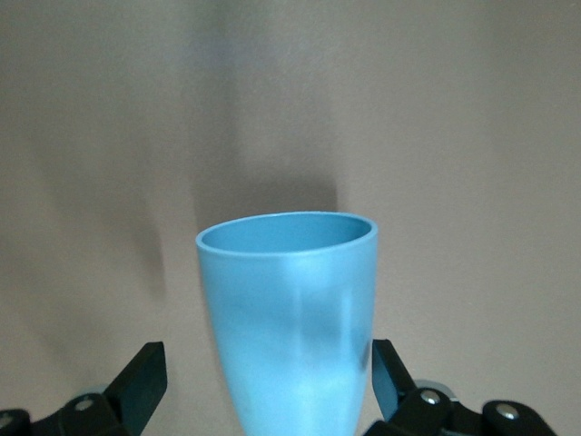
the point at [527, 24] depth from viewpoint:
195 millimeters
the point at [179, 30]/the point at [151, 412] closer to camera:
The point at [151, 412]
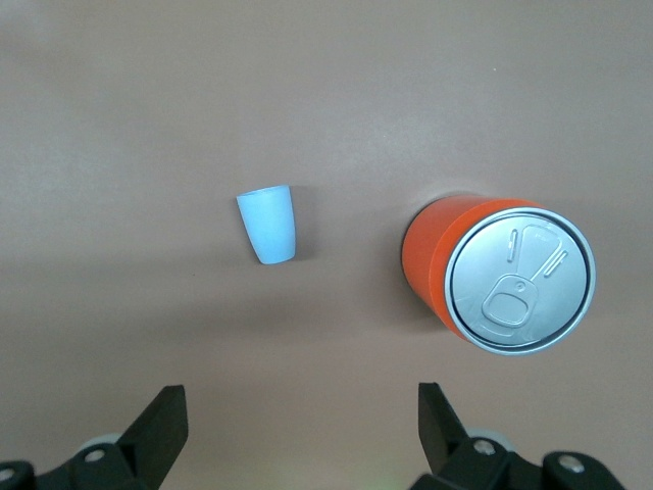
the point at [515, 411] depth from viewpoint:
665 millimeters
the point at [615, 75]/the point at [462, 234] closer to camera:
The point at [462, 234]
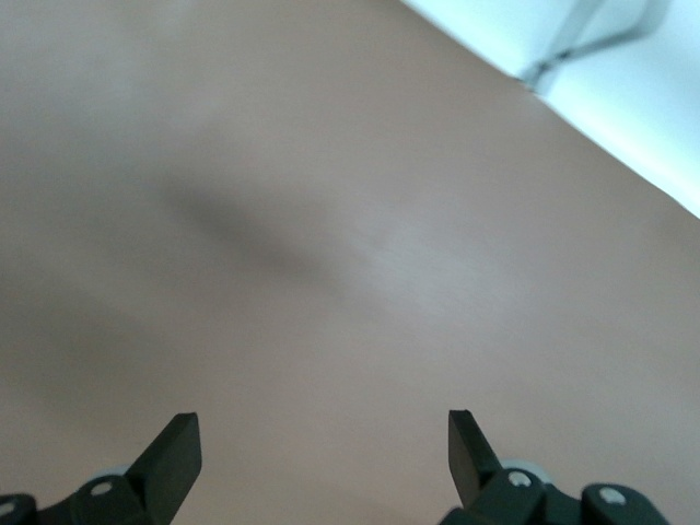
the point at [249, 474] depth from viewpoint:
440 millimeters
